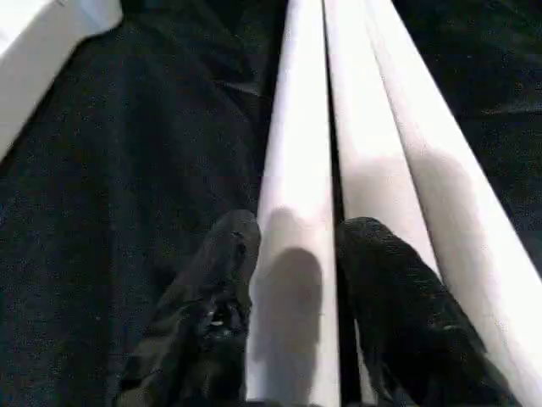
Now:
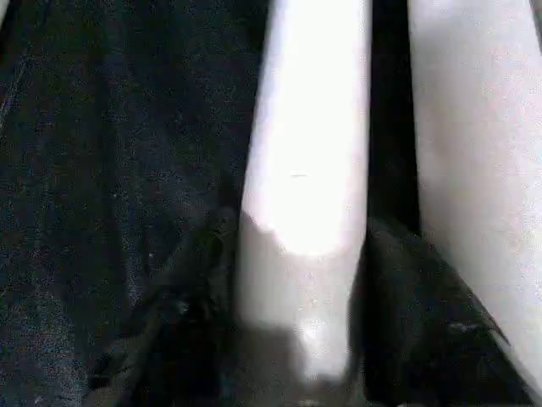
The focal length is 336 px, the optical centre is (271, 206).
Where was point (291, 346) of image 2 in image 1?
out of view
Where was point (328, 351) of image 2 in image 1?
out of view
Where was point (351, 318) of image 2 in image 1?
out of view
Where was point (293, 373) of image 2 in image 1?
out of view
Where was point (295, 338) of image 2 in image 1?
out of view
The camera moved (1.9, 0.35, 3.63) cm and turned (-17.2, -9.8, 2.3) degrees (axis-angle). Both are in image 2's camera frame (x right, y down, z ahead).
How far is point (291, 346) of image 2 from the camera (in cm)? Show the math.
Same point in image 1: out of view, so can't triangulate
Estimated depth: about 8.6 cm
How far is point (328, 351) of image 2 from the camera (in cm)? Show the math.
Same point in image 1: out of view, so can't triangulate
Estimated depth: about 8.6 cm
